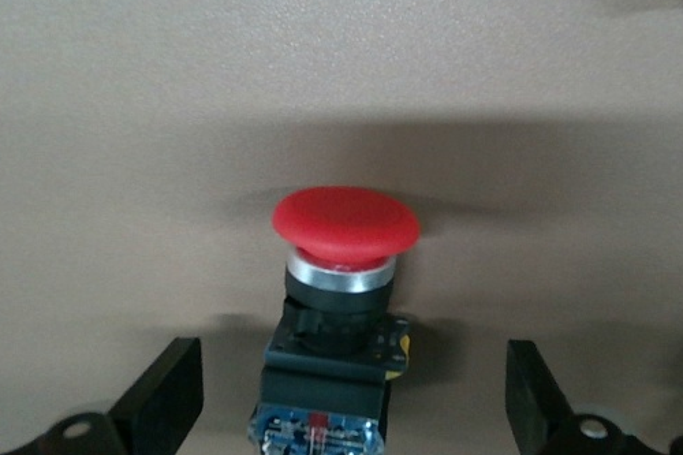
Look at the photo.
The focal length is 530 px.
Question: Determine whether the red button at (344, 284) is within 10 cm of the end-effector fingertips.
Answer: yes

